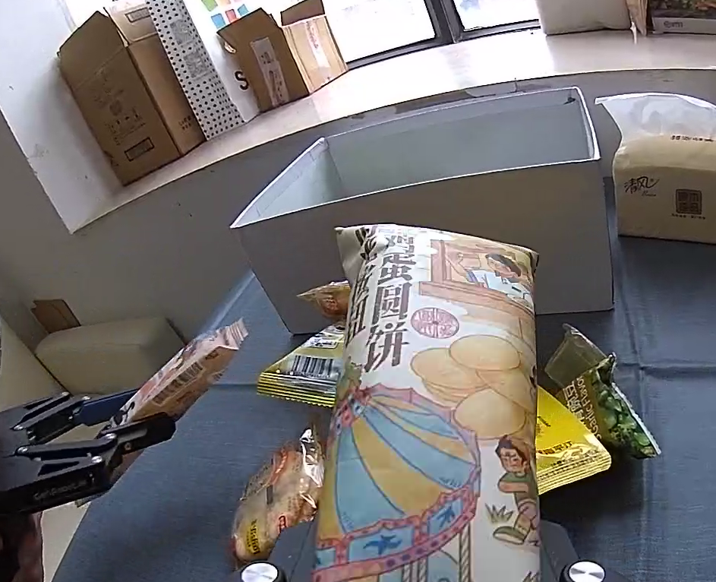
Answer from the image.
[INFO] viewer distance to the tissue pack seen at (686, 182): 31 cm
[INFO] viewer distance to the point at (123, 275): 91 cm
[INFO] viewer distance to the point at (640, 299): 30 cm
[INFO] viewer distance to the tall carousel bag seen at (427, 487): 7 cm
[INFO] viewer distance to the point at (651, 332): 28 cm
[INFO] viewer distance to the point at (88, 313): 108 cm
